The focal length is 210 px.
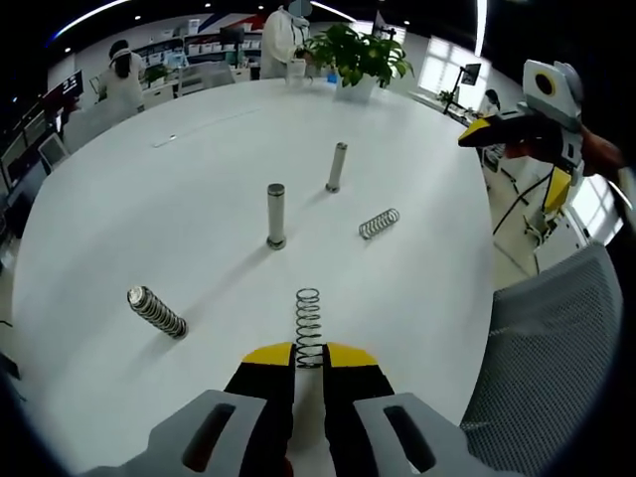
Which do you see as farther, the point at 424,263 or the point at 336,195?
the point at 336,195

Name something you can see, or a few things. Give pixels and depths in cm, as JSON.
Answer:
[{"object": "held spring", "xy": [308, 323], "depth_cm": 14.1}, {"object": "white desk", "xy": [198, 149], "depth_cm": 28.2}, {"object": "sleeved pin", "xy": [157, 310], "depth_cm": 8.9}, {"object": "loose spring", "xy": [379, 222], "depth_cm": 20.7}]

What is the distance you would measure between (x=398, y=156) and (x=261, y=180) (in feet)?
0.861

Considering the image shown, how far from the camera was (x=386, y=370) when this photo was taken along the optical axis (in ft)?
0.406

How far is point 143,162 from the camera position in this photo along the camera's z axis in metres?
0.255

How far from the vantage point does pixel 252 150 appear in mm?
286

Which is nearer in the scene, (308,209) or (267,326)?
(267,326)

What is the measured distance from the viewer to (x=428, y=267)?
18.6 centimetres

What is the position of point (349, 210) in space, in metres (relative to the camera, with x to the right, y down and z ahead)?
(0.039, -0.040, 0.222)

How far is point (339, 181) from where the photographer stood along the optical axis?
0.762 feet

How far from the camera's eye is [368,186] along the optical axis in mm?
258

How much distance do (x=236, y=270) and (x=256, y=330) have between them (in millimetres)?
52

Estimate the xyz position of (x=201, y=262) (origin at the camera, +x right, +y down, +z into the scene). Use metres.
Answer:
(-0.094, 0.013, 0.159)

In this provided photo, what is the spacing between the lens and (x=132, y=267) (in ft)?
0.468

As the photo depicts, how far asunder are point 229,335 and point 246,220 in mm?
110

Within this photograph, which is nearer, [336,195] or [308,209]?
[308,209]

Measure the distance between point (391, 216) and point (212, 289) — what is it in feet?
0.630

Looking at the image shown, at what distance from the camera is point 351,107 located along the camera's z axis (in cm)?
56.0
